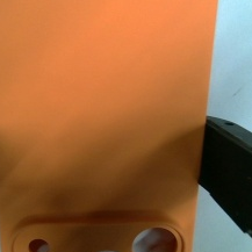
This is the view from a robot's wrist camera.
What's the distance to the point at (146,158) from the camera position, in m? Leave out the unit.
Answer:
0.086
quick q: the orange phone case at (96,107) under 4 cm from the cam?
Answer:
No
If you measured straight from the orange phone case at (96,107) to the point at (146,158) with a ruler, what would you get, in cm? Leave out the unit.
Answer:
2.4
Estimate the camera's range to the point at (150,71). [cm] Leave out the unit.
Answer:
8.1
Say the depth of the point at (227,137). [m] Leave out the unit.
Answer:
0.080
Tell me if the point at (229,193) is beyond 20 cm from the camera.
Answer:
No
